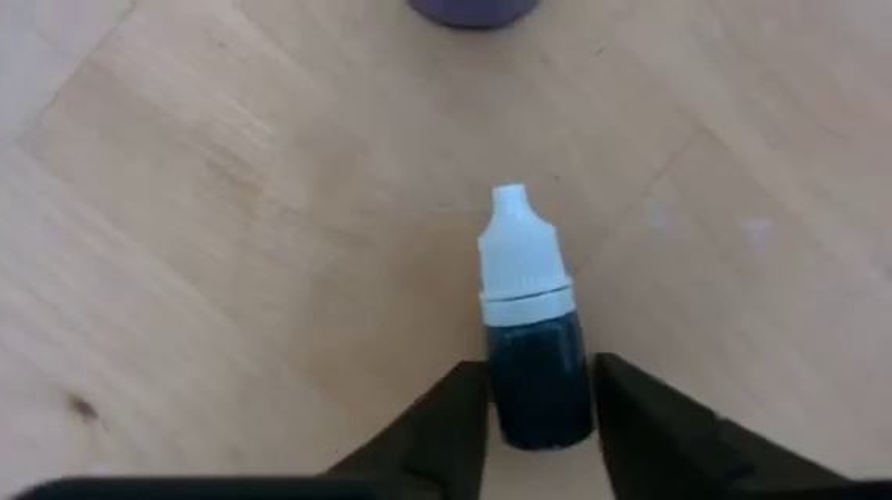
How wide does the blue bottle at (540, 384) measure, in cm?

1.7cm

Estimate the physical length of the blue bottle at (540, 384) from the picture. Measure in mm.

50mm

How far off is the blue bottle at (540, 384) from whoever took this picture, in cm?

9.4cm

